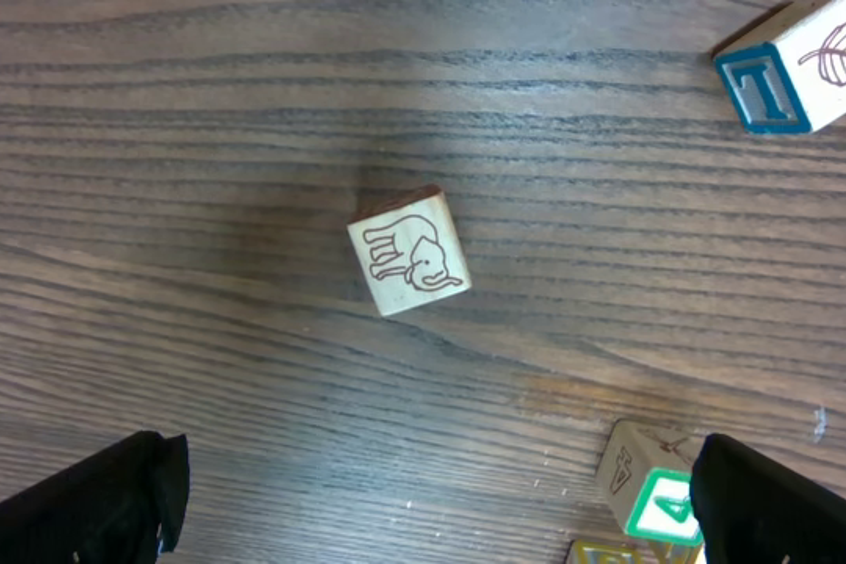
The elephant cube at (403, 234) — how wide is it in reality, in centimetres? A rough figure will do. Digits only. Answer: 3
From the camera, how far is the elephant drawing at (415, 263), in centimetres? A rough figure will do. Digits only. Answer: 15
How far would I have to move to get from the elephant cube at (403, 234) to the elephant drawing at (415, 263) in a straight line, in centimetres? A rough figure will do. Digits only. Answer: 1
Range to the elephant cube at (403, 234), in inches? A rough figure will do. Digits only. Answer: 6
